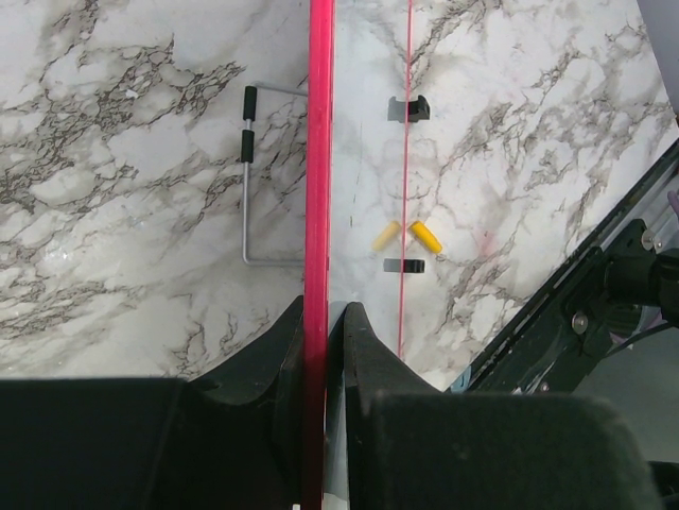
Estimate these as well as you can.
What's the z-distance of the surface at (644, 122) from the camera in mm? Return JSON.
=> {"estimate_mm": 592}
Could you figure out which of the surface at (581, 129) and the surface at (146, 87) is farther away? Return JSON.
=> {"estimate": "surface at (581, 129)"}
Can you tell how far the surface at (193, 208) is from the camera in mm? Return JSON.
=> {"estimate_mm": 332}
